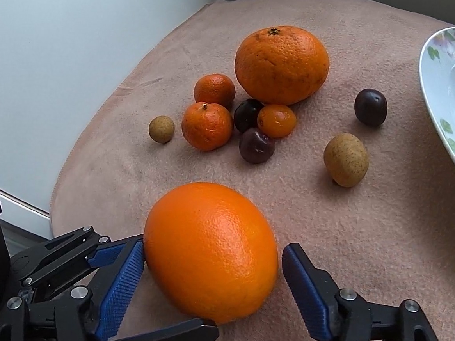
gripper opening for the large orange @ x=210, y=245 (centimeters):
5.7
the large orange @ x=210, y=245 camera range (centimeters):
9.3
